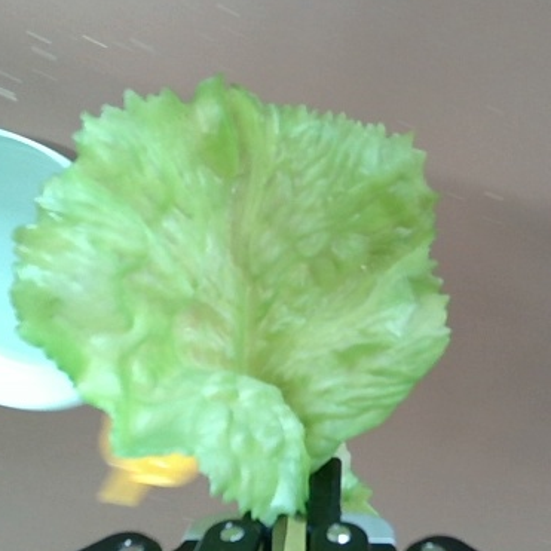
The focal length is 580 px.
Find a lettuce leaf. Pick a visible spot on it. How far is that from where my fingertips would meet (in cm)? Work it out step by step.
Where the fingertips would meet: at (303, 492), depth ~ 16.4 cm
Lettuce leaf: at (226, 281), depth ~ 14.5 cm
Ahead = object depth - fingertip depth = 14.5 - 16.4 = -1.9 cm
Right of the fingertips ~ -1.8 cm
Down from the fingertips ~ -6.0 cm
Total distance = sqrt(ahead**2 + right**2 + down**2) = sqrt((-1.9)**2 + (-1.8)**2 + (-6.0)**2) = 6.5 cm
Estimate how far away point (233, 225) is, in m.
0.15
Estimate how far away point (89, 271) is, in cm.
14.0
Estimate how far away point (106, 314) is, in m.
0.14
